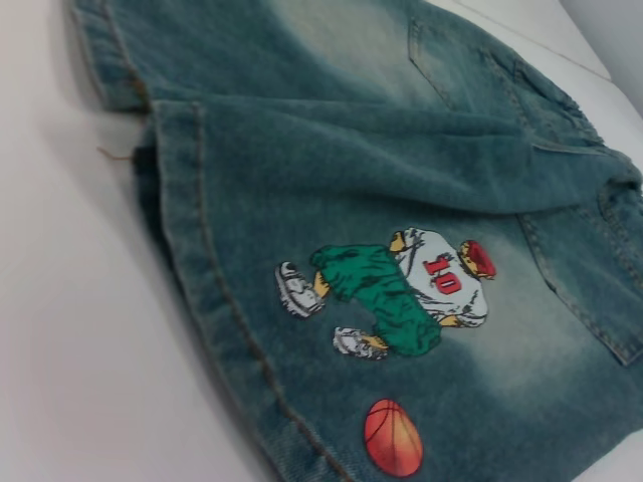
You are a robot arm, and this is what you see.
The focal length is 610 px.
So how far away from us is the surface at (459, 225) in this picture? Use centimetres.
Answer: ~34.4 cm
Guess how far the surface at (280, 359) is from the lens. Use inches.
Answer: ~8.2 in
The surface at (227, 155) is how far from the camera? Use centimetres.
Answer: ~22.5 cm
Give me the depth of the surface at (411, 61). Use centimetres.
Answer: ~43.2 cm
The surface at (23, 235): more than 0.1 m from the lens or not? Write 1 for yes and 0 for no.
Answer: 1
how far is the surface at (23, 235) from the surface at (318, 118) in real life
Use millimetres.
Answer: ~139 mm
